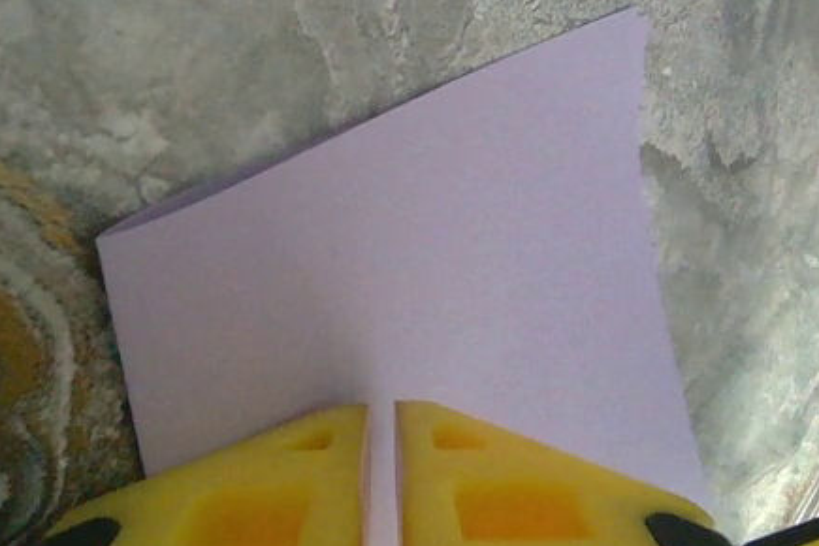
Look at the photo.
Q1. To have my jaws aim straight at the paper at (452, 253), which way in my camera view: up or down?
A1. Up.

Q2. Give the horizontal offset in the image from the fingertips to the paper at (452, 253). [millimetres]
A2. 10 mm right.

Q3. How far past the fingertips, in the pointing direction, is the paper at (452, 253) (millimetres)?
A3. Approximately 17 mm.

